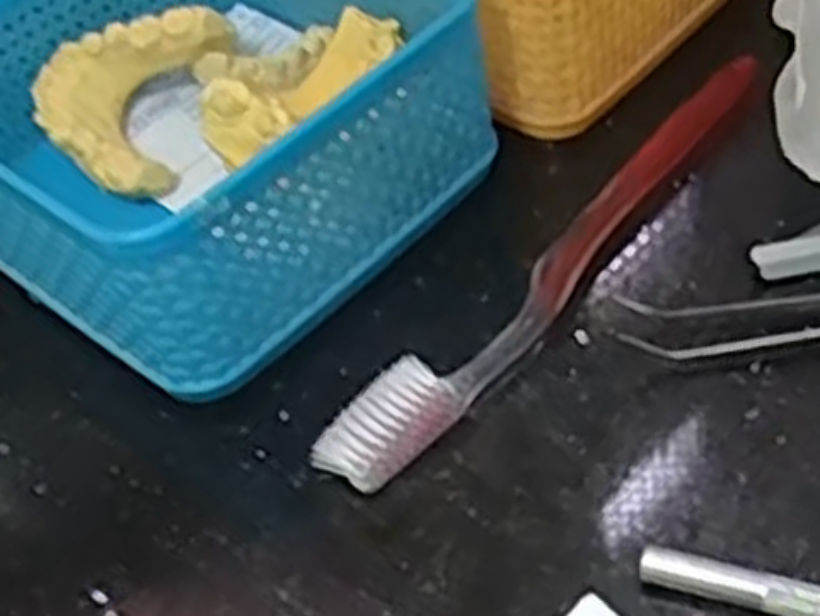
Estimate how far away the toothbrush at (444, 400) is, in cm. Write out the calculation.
Edges: (317, 469), (754, 76)
True size across the line of sight ≈ 16.5 cm
Size in the image = √((754 − 317)² + (469 − 76)²) = 588 px
Focal length ≈ 1250 px
Distance from the camera = focal length × true size ÷ size in the image = 1250 × 16.5 ÷ 588 = 35.1 cm
